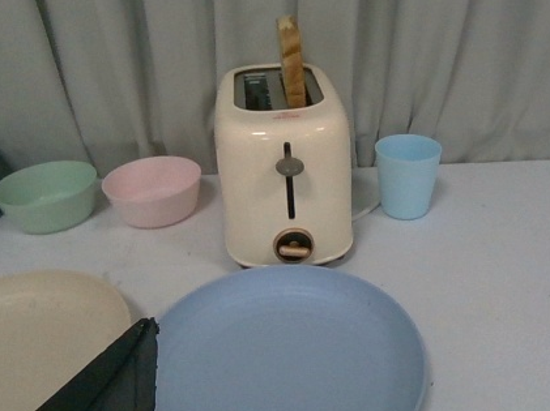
[INFO] sensor-to-point at [67, 7] distance: 606mm
[INFO] depth at the blue plate located at [286, 380]: 411mm
[INFO] the point at [507, 84] observed depth: 647mm
[INFO] sensor-to-point at [335, 71] distance: 616mm
[INFO] farther one between the point at [542, 291] and the point at [196, 48]: the point at [196, 48]
[INFO] closest to lens, the point at [387, 47] or the point at [446, 266]: the point at [446, 266]
[INFO] the point at [67, 7] to the point at [542, 291] dist: 598mm
